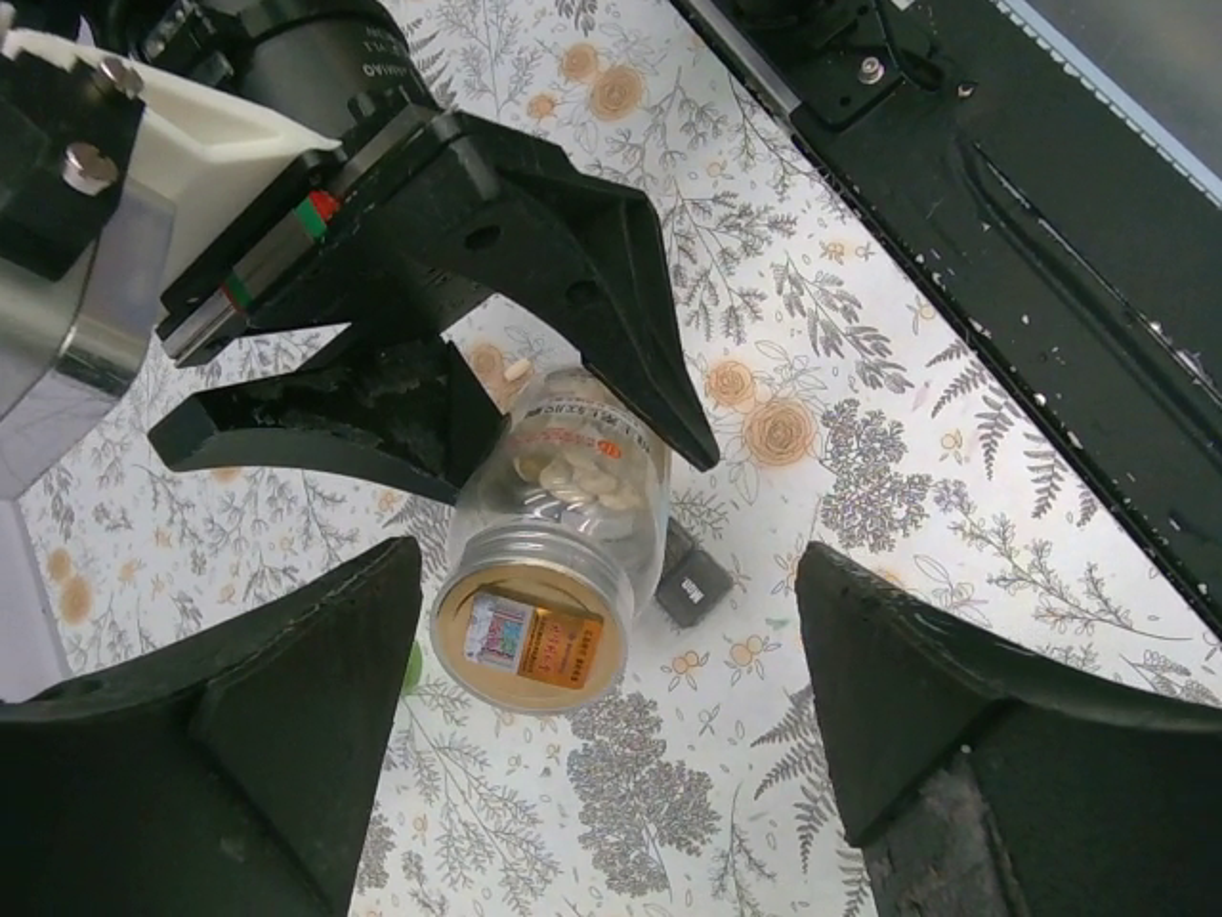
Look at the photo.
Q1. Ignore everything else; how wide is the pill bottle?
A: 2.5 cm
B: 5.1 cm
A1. B

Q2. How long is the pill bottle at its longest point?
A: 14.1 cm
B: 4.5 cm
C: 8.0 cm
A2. C

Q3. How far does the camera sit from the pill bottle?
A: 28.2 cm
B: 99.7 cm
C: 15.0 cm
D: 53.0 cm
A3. C

